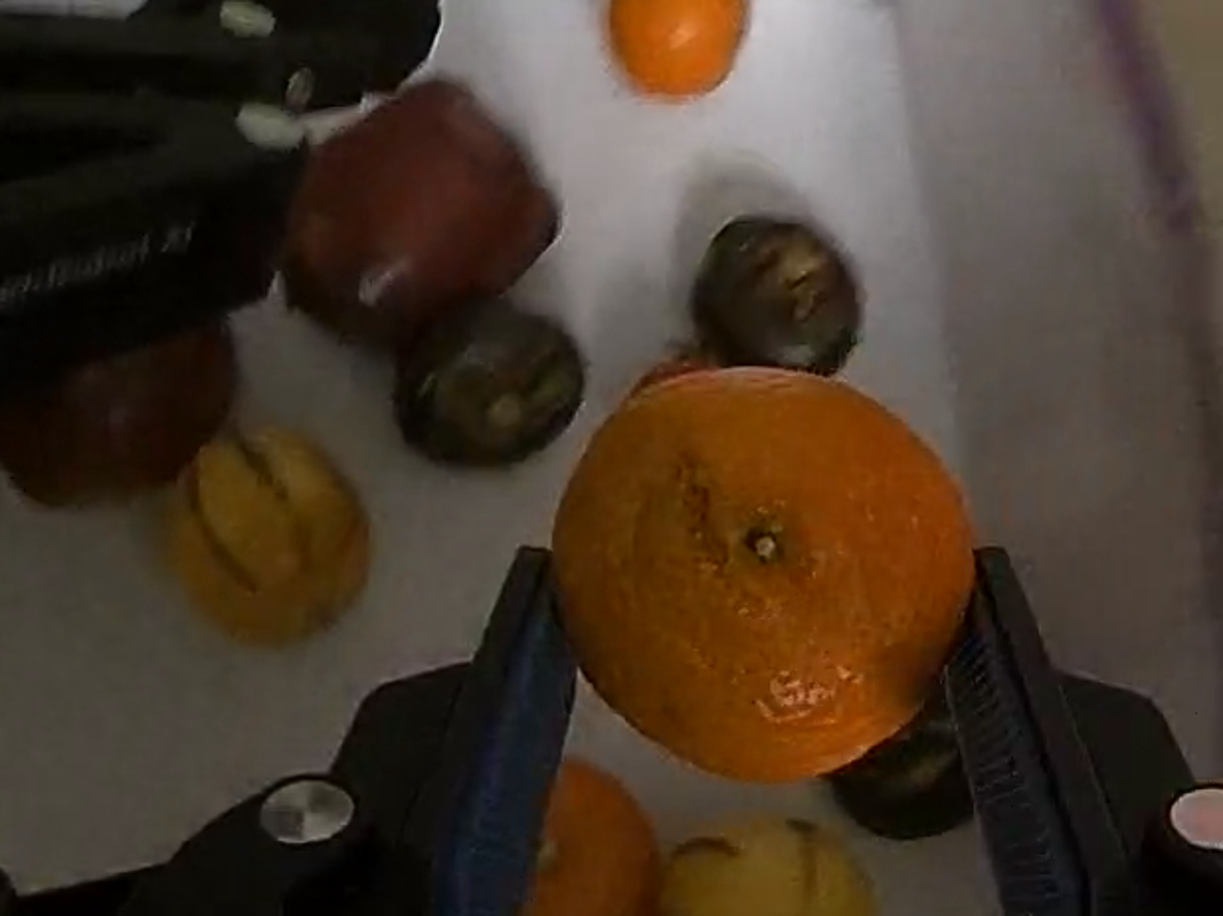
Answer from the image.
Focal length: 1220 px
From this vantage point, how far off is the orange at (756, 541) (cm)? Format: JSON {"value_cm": 10.6}
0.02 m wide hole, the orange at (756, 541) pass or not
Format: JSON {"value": false}
